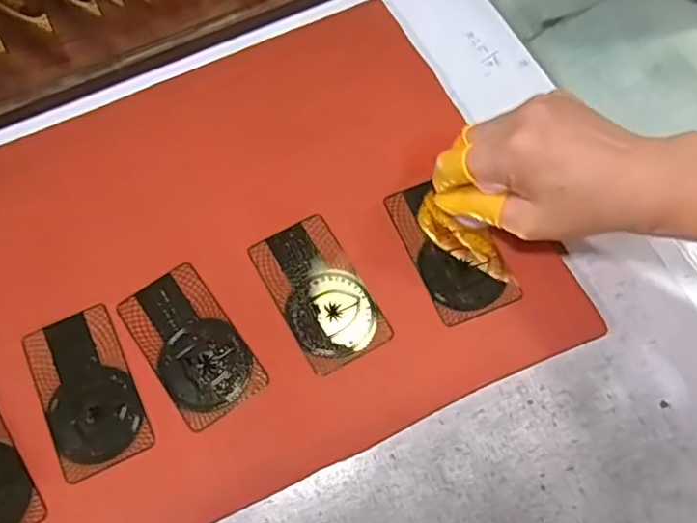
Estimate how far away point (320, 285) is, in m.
0.319
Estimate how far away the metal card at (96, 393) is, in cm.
30.5
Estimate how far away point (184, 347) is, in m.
0.311
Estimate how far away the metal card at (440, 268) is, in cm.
33.1
